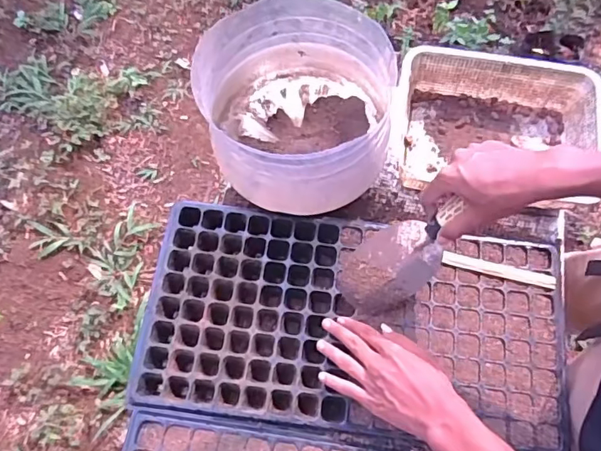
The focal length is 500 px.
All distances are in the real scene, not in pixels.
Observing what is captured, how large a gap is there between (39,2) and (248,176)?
5.435ft

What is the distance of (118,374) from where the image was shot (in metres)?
1.31

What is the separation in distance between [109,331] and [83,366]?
108 mm

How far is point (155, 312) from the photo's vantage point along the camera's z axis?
643 millimetres

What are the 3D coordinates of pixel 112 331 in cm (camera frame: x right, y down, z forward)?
(-50.6, 28.5, 136.6)

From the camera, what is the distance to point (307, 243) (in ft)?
2.22

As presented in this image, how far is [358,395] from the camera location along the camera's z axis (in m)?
0.56

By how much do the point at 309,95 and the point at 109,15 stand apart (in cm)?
139.7

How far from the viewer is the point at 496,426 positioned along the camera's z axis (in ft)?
1.91

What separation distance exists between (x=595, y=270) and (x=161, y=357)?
0.62m

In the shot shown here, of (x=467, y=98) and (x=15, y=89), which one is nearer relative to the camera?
(x=467, y=98)

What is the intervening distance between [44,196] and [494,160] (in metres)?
1.36

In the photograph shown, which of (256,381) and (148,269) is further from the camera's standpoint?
(148,269)

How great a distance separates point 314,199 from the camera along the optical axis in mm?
636

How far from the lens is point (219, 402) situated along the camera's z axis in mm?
608

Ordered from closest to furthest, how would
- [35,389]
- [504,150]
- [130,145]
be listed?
[504,150] < [35,389] < [130,145]

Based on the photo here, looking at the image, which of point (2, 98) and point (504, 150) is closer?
point (504, 150)

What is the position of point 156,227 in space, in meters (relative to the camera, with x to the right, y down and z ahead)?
(-0.431, 0.005, 1.524)

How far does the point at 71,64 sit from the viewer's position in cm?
174.0

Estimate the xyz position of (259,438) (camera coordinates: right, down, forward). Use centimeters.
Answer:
(-4.7, 24.9, 58.4)

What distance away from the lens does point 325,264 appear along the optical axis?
680 millimetres

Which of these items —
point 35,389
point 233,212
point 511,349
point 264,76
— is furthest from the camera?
point 35,389

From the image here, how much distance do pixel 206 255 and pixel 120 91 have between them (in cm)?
120.0
